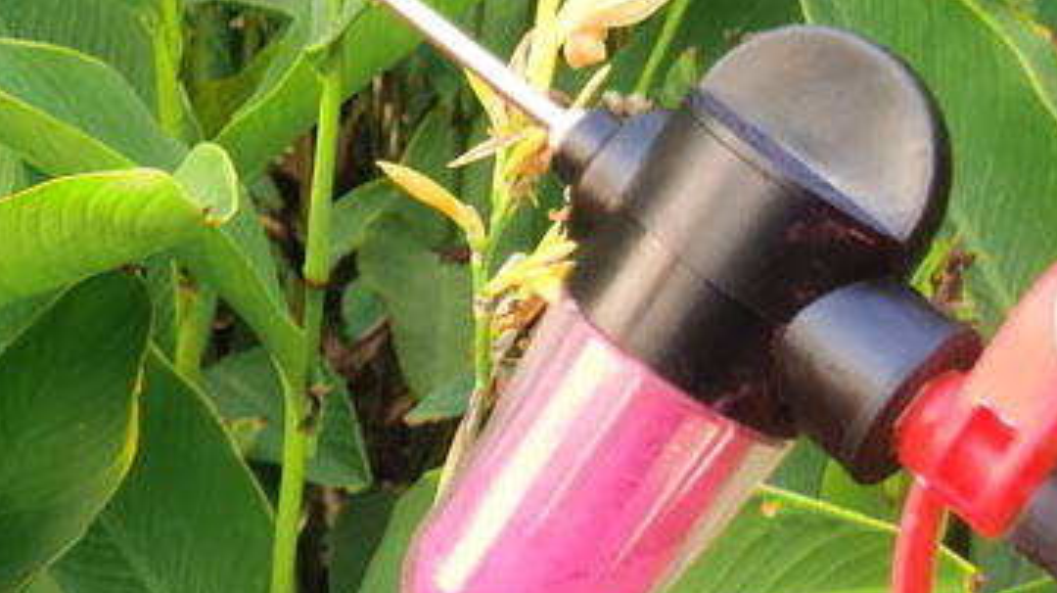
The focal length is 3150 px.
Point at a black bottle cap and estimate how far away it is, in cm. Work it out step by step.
Pixel: (753, 209)
Opposite edges: (606, 336), (911, 74)
Apparent size = sqrt((911 - 606)^2 + (336 - 74)^2) = 402 px
Actual size: about 6.1 cm
Distance = focal length * actual size / apparent size = 3150 * 6.1 / 402 = 47.8 cm
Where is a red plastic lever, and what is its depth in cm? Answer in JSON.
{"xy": [999, 418], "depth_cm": 47.9}
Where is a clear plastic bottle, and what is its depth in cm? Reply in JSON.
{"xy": [571, 521], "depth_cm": 49.4}
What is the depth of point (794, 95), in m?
0.48
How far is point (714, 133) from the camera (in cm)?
47.8
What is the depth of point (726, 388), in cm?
48.5
